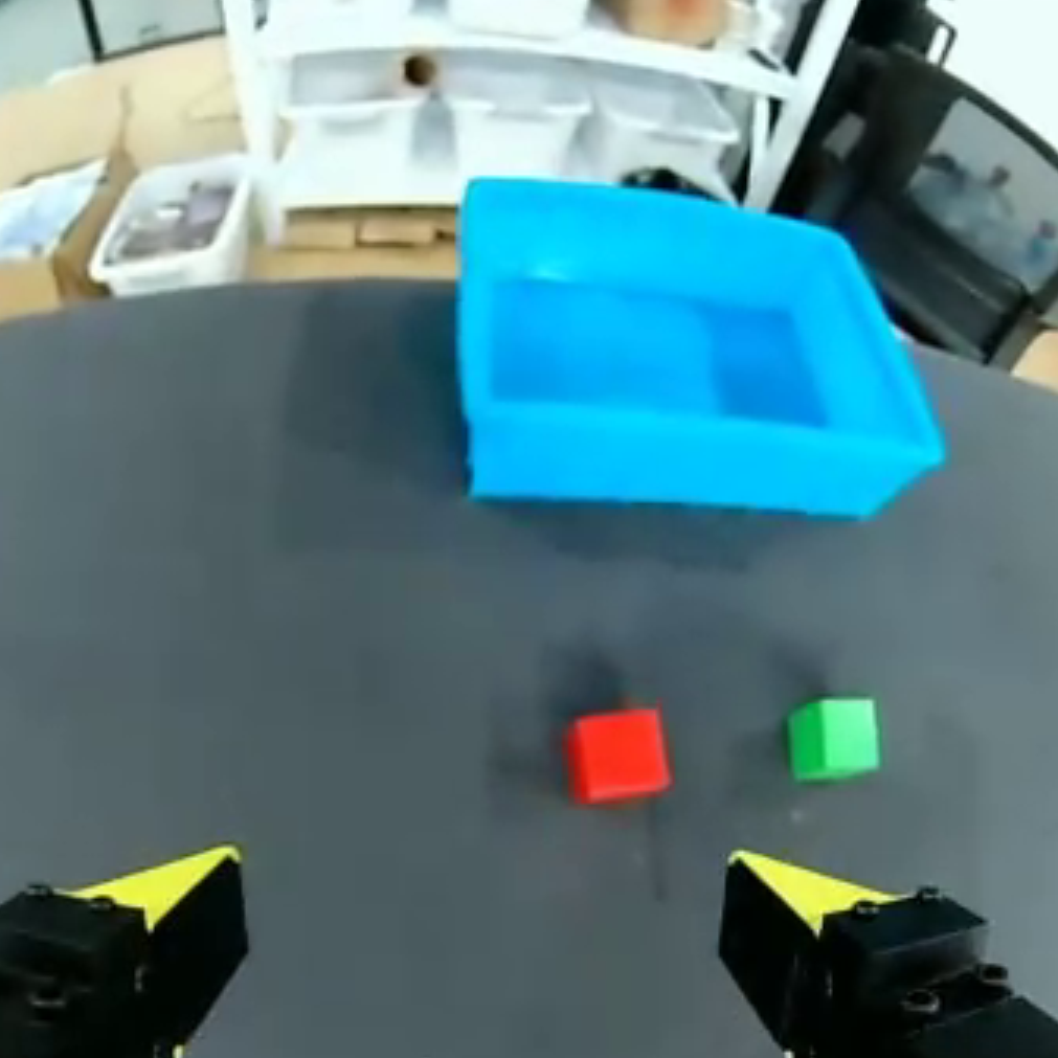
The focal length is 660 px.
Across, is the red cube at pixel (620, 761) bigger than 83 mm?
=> no
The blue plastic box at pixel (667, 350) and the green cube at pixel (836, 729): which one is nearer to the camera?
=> The green cube.
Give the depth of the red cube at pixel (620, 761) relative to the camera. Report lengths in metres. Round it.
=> The camera is 0.24 m from the red cube at pixel (620, 761).
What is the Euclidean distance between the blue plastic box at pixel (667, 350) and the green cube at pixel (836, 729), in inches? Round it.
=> It's about 9 in.
